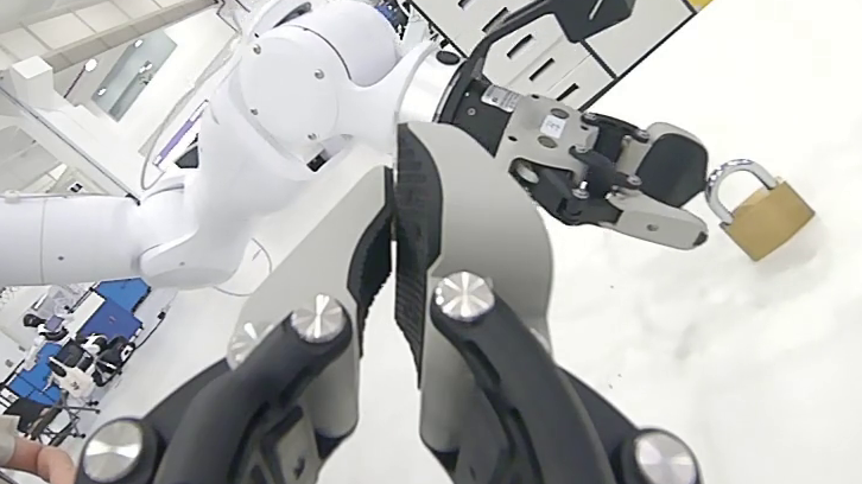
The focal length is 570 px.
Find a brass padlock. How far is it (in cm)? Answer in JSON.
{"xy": [769, 215], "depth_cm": 32.2}
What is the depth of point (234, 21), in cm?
638.5
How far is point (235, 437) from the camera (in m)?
0.07
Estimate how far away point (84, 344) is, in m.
4.93
